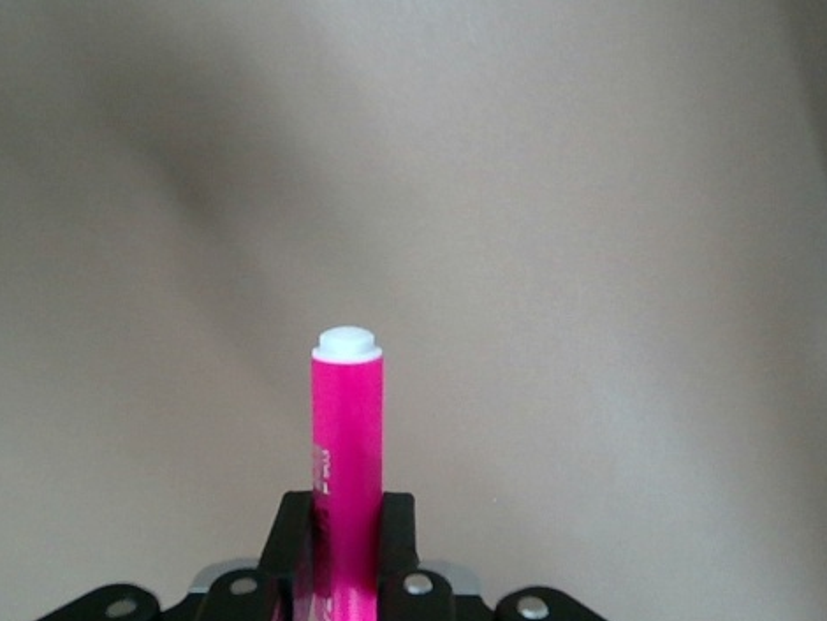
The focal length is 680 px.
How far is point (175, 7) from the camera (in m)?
0.33
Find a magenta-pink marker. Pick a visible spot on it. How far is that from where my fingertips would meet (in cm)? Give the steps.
Where the fingertips would meet: pixel (346, 532), depth ≈ 16.4 cm
Magenta-pink marker: pixel (345, 356), depth ≈ 13.6 cm
Ahead = object depth - fingertip depth = 13.6 - 16.4 = -2.8 cm
Right of the fingertips ≈ 0.2 cm
Down from the fingertips ≈ -4.6 cm
Straight-line distance = √(ahead² + right² + down²) = √((-2.8)² + 0.2² + (-4.6)²) = 5.4 cm
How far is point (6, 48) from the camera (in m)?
0.33
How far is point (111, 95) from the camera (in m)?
0.34
